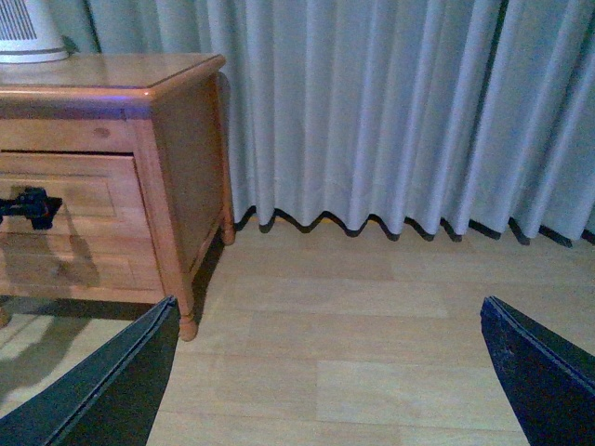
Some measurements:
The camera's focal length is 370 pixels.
<question>what is distance of the spot at (181,167) to the camera</question>
<answer>Somewhere near 63.1 centimeters.</answer>
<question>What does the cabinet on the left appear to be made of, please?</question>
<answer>It appears to be made of wood.</answer>
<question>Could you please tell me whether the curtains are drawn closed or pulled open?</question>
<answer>The curtains are drawn closed.</answer>
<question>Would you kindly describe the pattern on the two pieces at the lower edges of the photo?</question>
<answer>A fine crisscross mesh pattern</answer>
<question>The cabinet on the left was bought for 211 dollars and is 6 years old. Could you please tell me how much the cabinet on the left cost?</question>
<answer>211 dollars</answer>
<question>the depth at the pale plank floor at (372,353)?</question>
<answer>The camera is 73.9 centimeters from the pale plank floor at (372,353).</answer>
